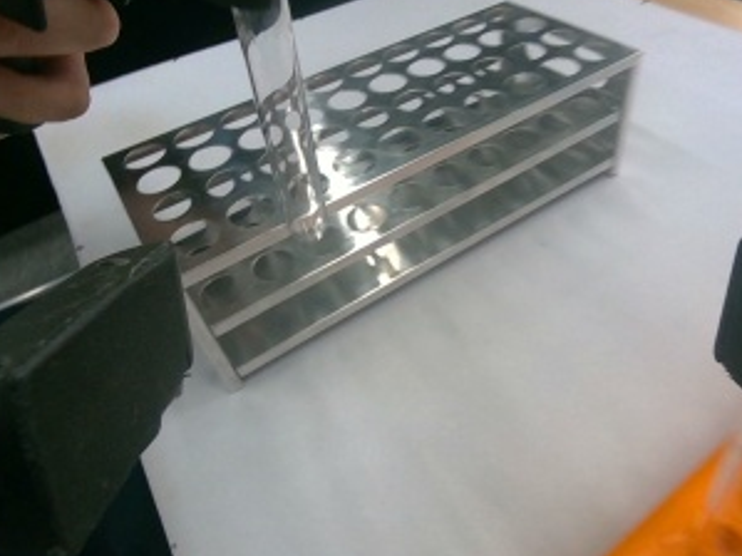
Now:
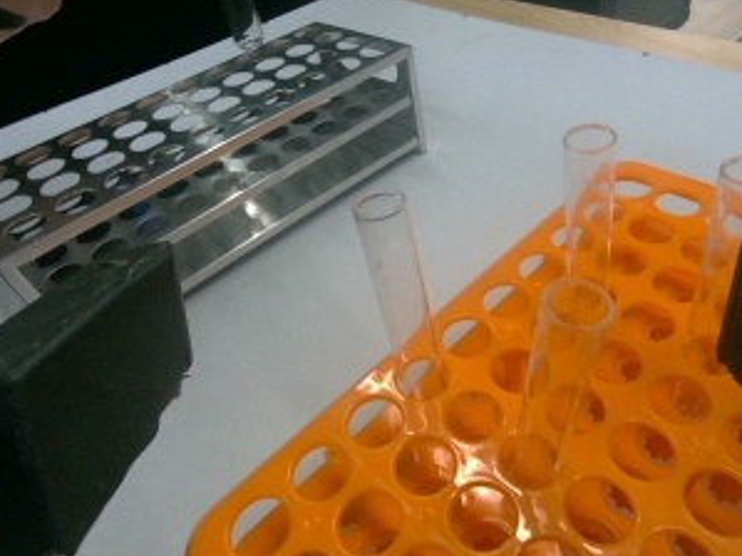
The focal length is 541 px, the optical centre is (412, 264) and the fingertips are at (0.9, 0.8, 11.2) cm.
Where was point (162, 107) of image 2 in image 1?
[338, 92]
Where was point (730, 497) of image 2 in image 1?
out of view
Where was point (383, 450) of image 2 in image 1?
out of view
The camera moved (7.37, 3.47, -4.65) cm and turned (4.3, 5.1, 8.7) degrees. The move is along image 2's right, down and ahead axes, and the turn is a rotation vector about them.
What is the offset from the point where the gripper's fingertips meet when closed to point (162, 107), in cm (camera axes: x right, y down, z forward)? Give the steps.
Same point in image 1: (338, 92)
Lens distortion: small
Corrected for the turn = (338, 92) rotated by (-4.3, -5.1, -8.7) degrees = (268, 150)
Disparity in x = 268 − 162 = 106 px
Pixels from centre = 268 − 412 = -144 px
Depth = (focal length × move right − pixels from centre × move ahead) / disparity = (541 × 7.37 − (-144) × (-4.65)) / 106 = (3987.17 − 669.6) / 106 = 3317.57 / 106 = 31.3 cm
Right of the camera = (x − centre x) × depth / focal length = (162 − 412) × 31.3 / 541 = -14.5 cm
Down from the camera = (y − centre y) × depth / focal length = (107 − 264) × 31.3 / 541 = -9.1 cm
Offset = (right, down, depth) − fingertips = (-14.5, -9.1, 31.3) − (0.9, 0.8, 11.2) = (-15.4, -9.9, 20.1) cm
Between the fingers? no
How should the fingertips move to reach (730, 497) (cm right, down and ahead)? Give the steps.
Same point in image 1: out of view, so can't triangulate
Depth by eye ≈ 14.6 cm
Right of the camera ≈ 8.7 cm
Down from the camera ≈ 6.4 cm
Offset = (right, down, depth) − fingertips = (8.7, 6.4, 14.6) − (0.9, 0.8, 11.2) = (7.8, 5.6, 3.4) cm
Between the fingers? no
